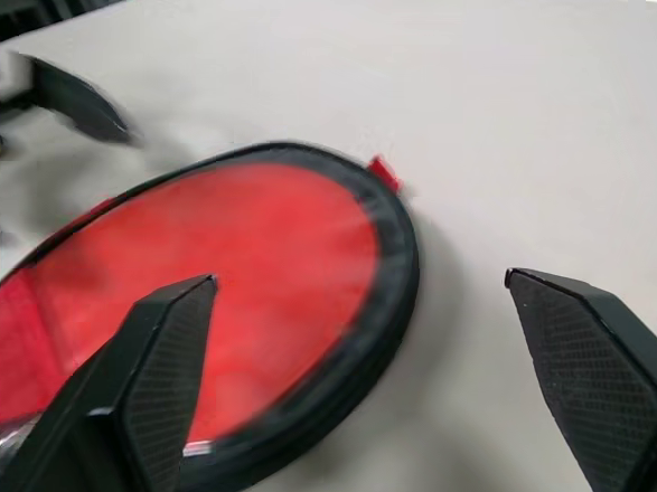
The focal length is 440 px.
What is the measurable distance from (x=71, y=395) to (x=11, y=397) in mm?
159

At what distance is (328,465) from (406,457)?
0.028 metres

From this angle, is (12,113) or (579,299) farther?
(12,113)

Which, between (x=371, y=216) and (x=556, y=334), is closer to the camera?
(x=556, y=334)

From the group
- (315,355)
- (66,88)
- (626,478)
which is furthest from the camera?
(66,88)

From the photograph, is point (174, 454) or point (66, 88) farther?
point (66, 88)

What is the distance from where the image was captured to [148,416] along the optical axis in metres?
0.064

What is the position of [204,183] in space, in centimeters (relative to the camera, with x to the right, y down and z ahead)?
(-7.4, -3.7, 26.2)

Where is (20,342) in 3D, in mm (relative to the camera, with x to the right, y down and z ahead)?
(-143, 45, 199)

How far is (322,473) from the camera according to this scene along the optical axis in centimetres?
15.5

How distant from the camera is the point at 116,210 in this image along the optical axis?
0.260 metres

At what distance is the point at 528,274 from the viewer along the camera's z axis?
9.7 cm

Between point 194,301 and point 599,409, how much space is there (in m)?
0.073

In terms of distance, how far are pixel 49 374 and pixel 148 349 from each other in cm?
15.7

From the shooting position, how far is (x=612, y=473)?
0.221ft

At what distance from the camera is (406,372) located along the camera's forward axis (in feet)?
0.580

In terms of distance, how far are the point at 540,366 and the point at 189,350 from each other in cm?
7.0

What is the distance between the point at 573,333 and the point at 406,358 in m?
0.108

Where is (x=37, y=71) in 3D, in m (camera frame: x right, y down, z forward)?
(-0.159, -0.096, 0.237)

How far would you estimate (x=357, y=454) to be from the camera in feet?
0.519

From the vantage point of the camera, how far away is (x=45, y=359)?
19.1 cm

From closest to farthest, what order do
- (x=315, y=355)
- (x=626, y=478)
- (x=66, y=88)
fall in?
(x=626, y=478), (x=315, y=355), (x=66, y=88)

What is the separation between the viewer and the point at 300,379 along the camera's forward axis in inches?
6.32
